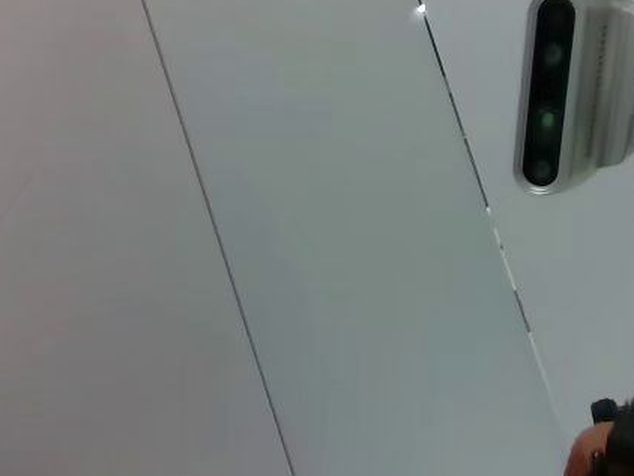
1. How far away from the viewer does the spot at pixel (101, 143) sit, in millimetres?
552
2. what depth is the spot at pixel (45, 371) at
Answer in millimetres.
489
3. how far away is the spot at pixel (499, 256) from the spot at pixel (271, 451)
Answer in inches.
13.0
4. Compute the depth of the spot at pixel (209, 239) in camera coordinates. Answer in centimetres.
59.8
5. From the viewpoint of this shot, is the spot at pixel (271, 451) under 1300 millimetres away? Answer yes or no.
Yes
